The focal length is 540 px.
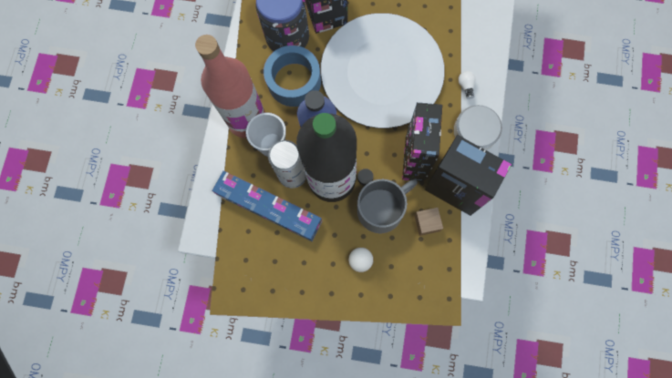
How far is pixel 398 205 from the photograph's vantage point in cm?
99.9

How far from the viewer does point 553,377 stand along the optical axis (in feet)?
4.96

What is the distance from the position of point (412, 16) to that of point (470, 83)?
18.9 cm

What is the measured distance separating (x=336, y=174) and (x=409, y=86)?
13.02 inches

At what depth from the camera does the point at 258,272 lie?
984 mm

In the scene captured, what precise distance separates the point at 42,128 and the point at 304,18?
44.03 inches

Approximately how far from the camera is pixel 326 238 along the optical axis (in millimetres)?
994

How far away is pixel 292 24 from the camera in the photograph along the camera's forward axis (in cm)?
96.1

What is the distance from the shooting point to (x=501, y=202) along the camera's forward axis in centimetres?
162.3

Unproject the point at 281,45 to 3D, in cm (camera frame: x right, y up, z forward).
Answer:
(-10.2, 27.1, 102.5)

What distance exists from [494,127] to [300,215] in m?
0.39

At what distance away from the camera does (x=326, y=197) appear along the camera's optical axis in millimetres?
965

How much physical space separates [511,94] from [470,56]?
695mm

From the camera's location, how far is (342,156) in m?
0.77

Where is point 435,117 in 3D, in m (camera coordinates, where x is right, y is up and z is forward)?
(0.156, 0.113, 0.848)

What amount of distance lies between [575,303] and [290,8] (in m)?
1.18

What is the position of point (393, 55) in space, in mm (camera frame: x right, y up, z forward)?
(113, 264, 1065)

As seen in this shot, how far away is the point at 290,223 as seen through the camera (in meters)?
0.96
